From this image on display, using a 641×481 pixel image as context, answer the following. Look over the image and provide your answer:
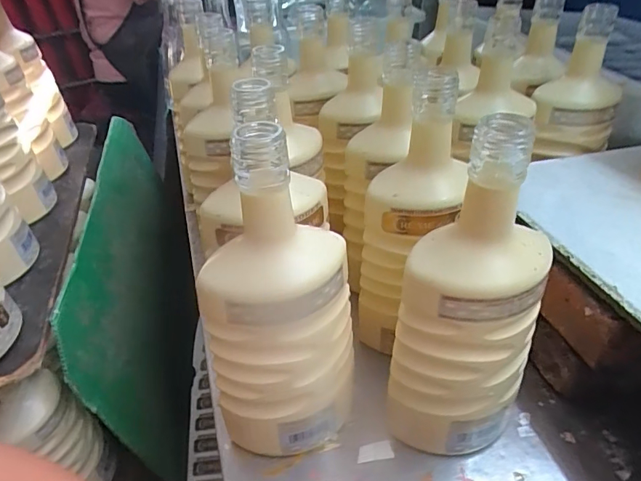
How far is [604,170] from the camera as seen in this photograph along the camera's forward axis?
0.48 m

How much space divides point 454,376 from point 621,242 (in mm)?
187

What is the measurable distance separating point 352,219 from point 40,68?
53.4 centimetres

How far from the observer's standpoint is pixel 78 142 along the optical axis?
0.76 meters

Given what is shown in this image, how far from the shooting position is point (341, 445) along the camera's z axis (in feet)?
1.24

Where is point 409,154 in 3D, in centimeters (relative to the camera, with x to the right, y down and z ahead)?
(6.8, -6.6, 36.1)

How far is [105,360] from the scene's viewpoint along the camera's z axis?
56.3cm

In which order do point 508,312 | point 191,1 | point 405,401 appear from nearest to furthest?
point 508,312 → point 405,401 → point 191,1

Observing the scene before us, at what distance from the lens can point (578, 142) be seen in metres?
0.51

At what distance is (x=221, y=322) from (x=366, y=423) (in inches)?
6.85

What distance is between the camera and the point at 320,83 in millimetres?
506

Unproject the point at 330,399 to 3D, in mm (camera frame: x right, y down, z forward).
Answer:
(7, 118, 348)

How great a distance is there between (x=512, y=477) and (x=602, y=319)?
0.444 ft

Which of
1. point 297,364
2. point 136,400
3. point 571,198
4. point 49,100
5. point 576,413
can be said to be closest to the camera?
point 297,364

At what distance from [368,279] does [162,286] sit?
0.42 meters

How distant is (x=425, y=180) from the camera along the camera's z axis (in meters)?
0.35

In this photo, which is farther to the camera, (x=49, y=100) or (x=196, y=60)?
(x=49, y=100)

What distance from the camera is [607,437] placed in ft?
1.21

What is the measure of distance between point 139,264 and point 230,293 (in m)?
0.47

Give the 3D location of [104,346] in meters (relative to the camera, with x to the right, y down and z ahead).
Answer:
(-0.261, 0.128, 0.566)

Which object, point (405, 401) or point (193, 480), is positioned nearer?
point (405, 401)

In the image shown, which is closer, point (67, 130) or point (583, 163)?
point (583, 163)

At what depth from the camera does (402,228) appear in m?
0.36
